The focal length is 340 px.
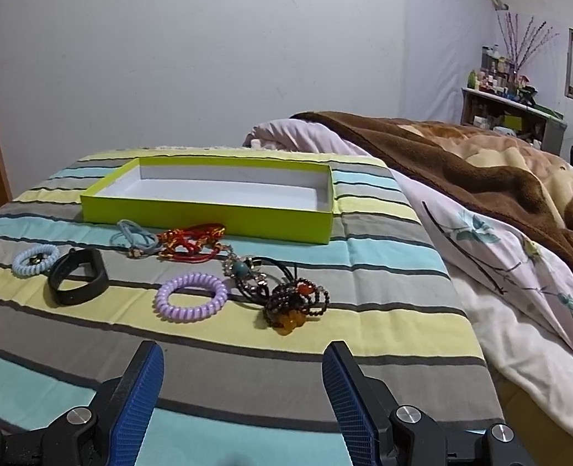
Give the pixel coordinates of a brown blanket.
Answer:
(546, 201)

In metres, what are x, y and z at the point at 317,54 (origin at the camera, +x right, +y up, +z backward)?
(0.179, 0.890, -1.534)

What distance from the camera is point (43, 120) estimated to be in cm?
110.0

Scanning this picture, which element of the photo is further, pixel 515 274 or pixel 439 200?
pixel 439 200

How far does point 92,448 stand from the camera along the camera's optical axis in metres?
0.060

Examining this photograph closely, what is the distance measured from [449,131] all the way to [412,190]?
581 millimetres

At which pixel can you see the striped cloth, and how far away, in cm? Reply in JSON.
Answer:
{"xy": [381, 334], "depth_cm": 22.3}

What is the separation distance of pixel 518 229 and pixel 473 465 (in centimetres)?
56.1

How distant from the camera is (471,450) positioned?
66mm

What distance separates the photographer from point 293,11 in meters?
1.378

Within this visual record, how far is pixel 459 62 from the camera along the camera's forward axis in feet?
6.483

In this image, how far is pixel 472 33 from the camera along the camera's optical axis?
75.74 inches

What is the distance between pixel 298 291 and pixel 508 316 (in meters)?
0.372

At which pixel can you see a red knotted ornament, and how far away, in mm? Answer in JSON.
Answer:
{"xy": [189, 241], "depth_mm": 320}

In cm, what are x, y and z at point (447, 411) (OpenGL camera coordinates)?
(10.0, -10.1, -16.5)

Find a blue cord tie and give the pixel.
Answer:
(133, 234)

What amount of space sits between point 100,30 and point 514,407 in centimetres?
165.3

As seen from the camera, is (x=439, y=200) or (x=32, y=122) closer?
(x=439, y=200)

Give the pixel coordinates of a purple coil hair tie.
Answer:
[191,296]

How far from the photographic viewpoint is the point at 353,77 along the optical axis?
1679mm

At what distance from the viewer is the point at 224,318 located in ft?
0.757

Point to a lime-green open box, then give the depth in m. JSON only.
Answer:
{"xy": [210, 212], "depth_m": 0.322}

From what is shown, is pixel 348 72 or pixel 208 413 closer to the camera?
pixel 208 413
